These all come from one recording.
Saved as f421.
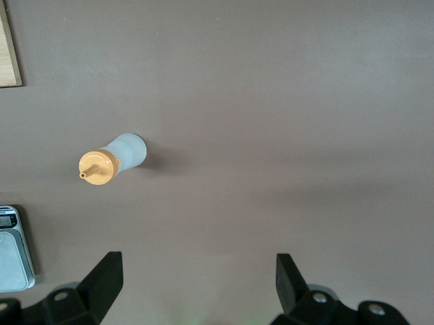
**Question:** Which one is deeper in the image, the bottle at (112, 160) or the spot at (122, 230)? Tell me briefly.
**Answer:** My answer is the spot at (122, 230).

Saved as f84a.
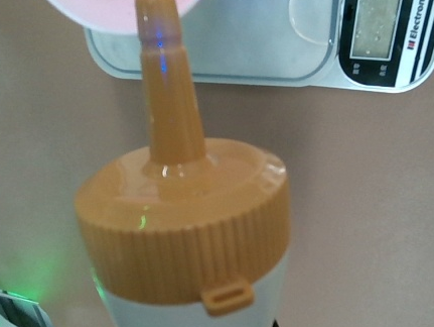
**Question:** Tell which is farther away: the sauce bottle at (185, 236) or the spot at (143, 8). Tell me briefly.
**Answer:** I'd go with the spot at (143, 8).

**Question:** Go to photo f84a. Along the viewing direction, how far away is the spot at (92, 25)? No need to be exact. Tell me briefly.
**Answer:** Looks like 137 mm.

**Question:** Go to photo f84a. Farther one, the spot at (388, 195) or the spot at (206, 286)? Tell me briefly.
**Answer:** Probably the spot at (388, 195).

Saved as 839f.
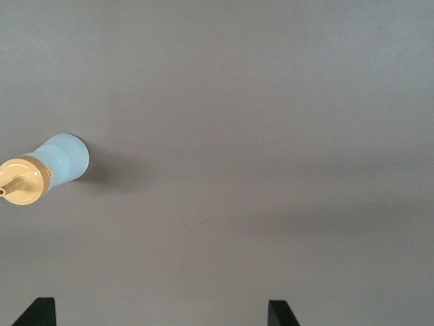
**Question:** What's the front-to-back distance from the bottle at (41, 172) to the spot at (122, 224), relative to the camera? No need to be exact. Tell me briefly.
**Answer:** Approximately 182 mm.

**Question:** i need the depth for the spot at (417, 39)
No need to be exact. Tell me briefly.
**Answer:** Depth: 532 mm.

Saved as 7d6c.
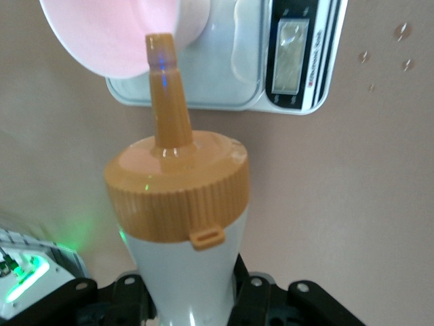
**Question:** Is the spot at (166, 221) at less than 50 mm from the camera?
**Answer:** No.

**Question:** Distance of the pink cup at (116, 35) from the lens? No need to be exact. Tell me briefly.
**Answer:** Roughly 161 mm from the viewpoint.

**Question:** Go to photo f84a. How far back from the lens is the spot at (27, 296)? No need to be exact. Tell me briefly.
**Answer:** Close to 486 mm.

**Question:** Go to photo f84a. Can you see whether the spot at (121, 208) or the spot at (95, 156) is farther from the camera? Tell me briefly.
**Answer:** The spot at (95, 156) is farther.

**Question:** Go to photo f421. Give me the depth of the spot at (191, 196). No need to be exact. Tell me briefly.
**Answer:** Maybe 568 mm.

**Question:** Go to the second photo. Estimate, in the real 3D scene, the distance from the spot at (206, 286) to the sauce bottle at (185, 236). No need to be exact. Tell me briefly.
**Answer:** Around 14 mm.

